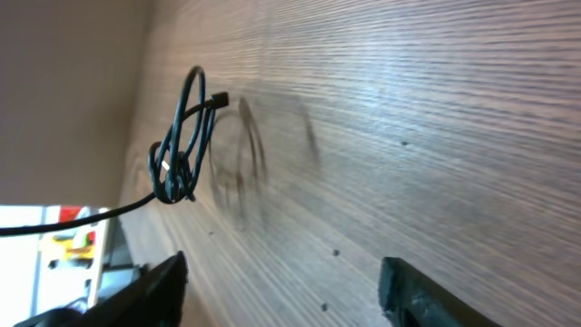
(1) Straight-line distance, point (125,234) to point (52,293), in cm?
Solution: 210 centimeters.
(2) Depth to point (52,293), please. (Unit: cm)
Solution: 217 centimeters.
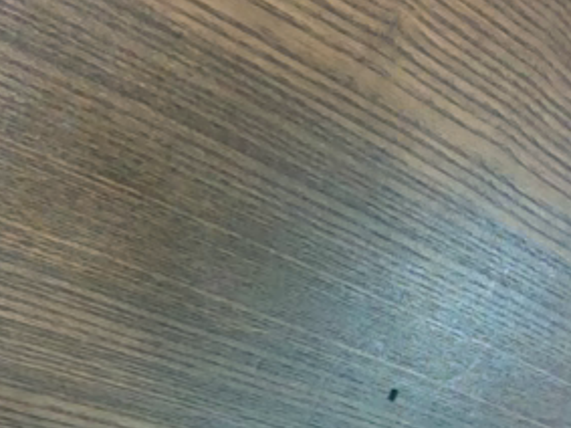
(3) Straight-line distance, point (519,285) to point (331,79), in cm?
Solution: 8 centimeters.
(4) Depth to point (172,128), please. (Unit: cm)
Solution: 14 centimeters.
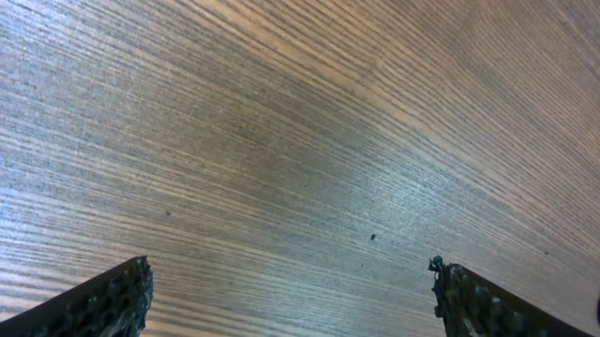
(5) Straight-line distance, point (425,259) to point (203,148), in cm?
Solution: 15 centimeters.
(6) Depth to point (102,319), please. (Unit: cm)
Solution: 7 centimeters.
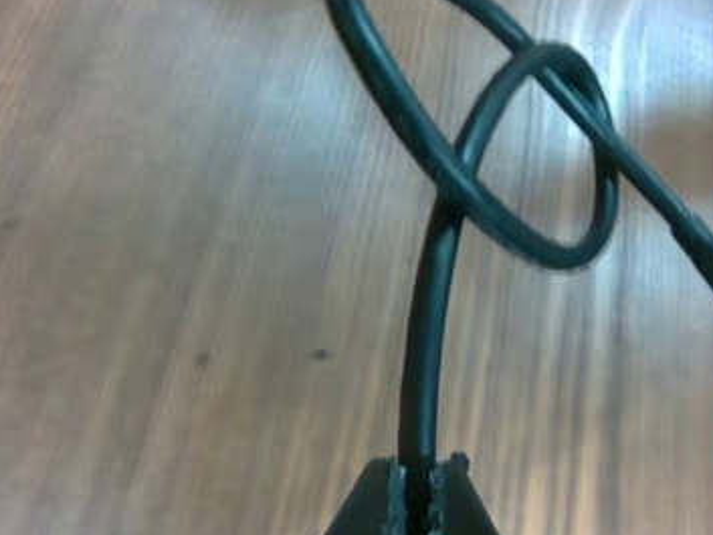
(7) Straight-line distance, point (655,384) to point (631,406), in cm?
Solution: 2 centimeters.
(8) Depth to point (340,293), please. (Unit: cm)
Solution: 26 centimeters.
